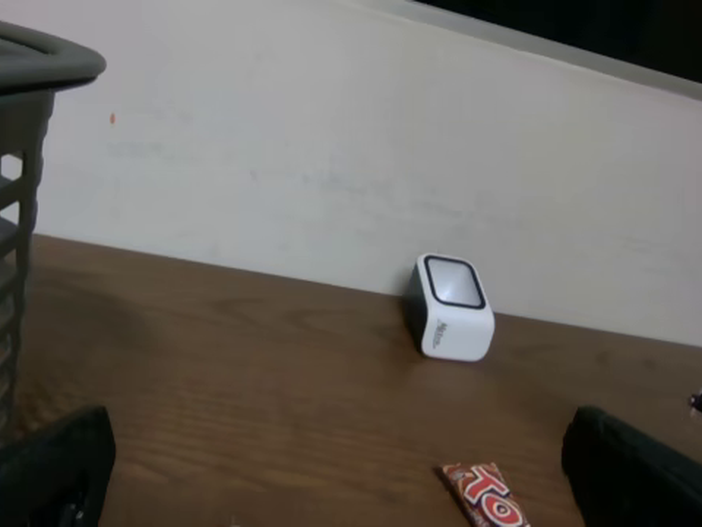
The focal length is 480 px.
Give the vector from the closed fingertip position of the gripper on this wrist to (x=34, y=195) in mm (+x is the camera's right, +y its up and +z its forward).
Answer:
(-133, 63, 105)

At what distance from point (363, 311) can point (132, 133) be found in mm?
358

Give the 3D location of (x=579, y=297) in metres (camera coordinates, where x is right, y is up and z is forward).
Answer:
(0.352, -0.053, 0.740)

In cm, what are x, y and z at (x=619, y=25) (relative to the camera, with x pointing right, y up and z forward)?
(34.4, 30.5, 61.6)

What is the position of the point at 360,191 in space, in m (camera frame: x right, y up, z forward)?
(0.012, 0.094, 0.621)

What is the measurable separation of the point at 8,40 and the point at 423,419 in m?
0.429

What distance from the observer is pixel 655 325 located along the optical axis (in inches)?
30.98

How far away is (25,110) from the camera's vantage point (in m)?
0.160

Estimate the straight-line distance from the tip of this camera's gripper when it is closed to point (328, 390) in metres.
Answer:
0.386

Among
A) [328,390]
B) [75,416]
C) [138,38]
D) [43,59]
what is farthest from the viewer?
[138,38]

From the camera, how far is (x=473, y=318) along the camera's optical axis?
1.838 feet

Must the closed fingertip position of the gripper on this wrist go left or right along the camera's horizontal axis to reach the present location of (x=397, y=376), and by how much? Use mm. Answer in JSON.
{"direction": "right", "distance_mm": 54}

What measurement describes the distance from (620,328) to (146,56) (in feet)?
2.587

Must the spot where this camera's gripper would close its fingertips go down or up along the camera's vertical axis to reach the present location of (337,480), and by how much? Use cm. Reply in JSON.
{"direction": "down", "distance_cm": 13.8}

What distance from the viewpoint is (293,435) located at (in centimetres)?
40.4

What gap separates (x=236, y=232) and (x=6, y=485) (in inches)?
22.47

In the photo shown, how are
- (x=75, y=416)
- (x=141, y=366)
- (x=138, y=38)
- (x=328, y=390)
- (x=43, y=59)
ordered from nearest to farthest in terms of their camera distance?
(x=75, y=416), (x=43, y=59), (x=141, y=366), (x=328, y=390), (x=138, y=38)

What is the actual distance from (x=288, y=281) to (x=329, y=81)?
0.262 metres

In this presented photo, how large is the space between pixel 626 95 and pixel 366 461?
0.554 meters

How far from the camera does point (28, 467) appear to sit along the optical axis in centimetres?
6.9

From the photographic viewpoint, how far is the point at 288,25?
529mm

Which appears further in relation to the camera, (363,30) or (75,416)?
(363,30)

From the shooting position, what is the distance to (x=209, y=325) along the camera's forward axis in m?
0.512

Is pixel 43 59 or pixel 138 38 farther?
pixel 138 38

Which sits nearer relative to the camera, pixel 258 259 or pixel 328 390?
pixel 328 390

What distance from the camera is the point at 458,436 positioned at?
459mm

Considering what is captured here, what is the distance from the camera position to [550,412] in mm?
535
